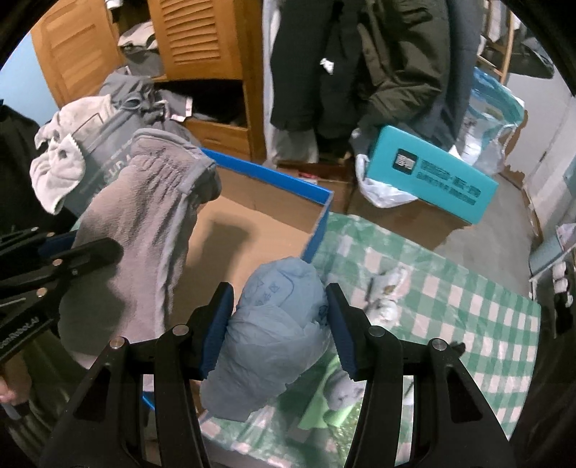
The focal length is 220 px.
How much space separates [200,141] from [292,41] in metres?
0.664

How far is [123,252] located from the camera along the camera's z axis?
0.125m

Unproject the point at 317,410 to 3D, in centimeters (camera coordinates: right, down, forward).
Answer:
(5.0, 22.8, 21.4)

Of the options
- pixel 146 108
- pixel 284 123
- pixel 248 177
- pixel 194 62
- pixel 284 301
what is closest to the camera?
pixel 284 301

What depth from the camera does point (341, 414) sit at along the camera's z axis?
197 mm

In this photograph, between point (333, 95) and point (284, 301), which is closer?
point (284, 301)

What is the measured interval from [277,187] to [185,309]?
0.223m

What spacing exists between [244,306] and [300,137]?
754 mm

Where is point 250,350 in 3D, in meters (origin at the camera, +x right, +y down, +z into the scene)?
(-0.012, 0.049, 0.083)

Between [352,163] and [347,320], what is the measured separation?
2.615 feet

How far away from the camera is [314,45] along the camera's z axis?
0.367 metres

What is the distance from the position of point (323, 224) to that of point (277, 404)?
0.237 meters

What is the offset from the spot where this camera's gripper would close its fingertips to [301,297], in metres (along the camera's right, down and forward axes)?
(0.009, -0.008, -0.036)

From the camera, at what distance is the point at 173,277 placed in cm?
15.0

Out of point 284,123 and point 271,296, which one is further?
point 284,123

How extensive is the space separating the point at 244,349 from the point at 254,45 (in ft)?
2.528

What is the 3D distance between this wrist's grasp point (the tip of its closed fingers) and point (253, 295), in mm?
33

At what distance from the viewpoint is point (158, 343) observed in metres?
0.065

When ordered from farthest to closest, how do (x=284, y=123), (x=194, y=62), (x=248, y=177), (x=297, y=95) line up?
(x=194, y=62), (x=284, y=123), (x=297, y=95), (x=248, y=177)

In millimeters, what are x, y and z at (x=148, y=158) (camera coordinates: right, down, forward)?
(-94, -54, 134)

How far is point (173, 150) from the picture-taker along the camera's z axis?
5.46 inches

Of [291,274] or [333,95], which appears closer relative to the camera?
[291,274]

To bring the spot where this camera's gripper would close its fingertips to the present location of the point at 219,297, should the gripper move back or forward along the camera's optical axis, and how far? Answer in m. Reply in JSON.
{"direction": "back", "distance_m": 0.029}

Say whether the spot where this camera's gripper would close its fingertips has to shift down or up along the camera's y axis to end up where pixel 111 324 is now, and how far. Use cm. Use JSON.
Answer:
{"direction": "down", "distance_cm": 3.0}

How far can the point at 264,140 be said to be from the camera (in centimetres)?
83.3

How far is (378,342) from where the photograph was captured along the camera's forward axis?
66 mm

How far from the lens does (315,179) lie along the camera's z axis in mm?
706
